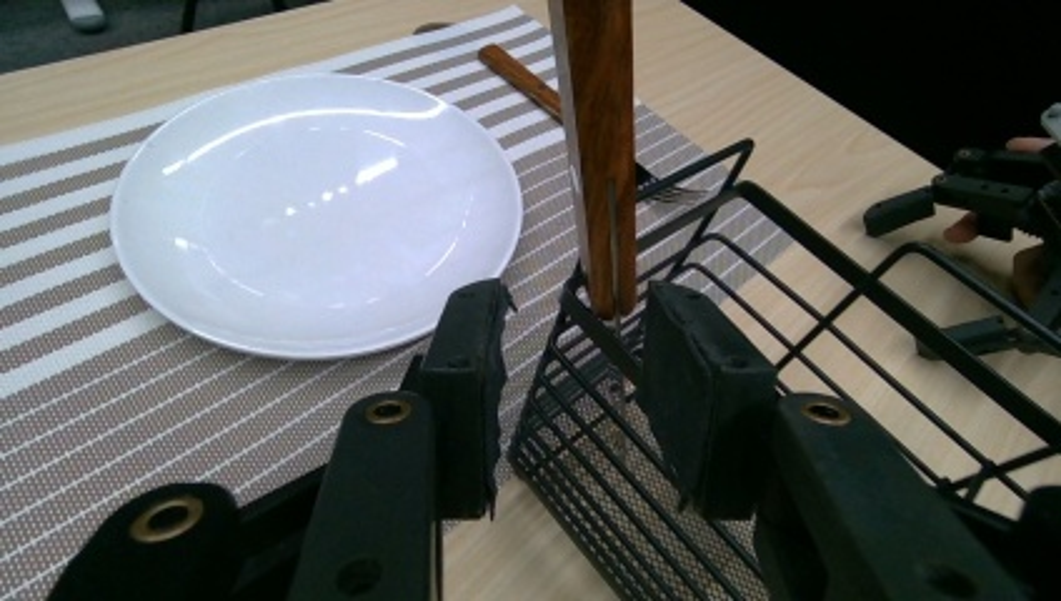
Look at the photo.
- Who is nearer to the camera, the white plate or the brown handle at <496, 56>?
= white plate
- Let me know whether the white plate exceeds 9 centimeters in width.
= yes
